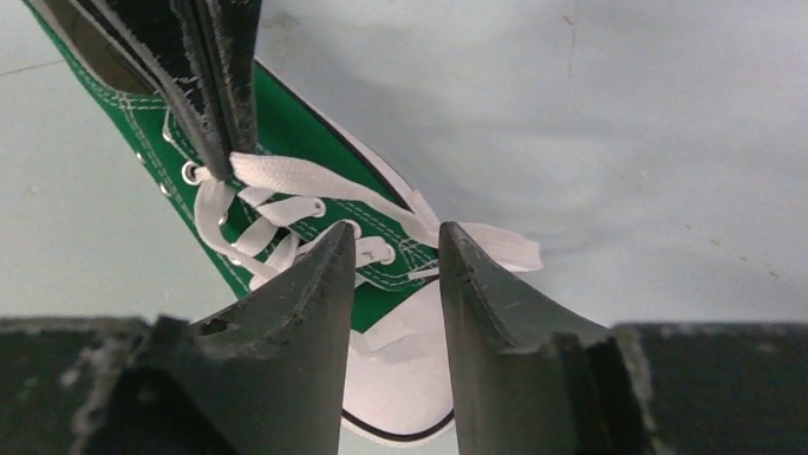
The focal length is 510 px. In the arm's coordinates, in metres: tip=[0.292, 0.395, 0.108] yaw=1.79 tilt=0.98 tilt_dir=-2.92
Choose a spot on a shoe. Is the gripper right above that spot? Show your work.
Shoe: pixel (313, 182)
Going straight down, the gripper lands at: (398, 229)
Gap right in the image ≈ -0.021 m
Gap up in the image ≈ 0.015 m
Image right, in the arm's axes = (cos(yaw), sin(yaw)) = (cos(1.79), sin(1.79)) = (-0.217, 0.976)
Image up, in the arm's axes = (-sin(yaw), cos(yaw)) = (-0.976, -0.217)
Move = gap right × image right + gap up × image up = -0.021 × (-0.217, 0.976) + 0.015 × (-0.976, -0.217) = (-0.010, -0.024) m
New position = tip + move = (0.292, 0.395) + (-0.010, -0.024) = (0.282, 0.371) m
Length of the move = √((-0.010)² + (-0.024)²) = 0.026 m
Lined up (within 0.02 m)? 0.026 ≥ 0.02, so no
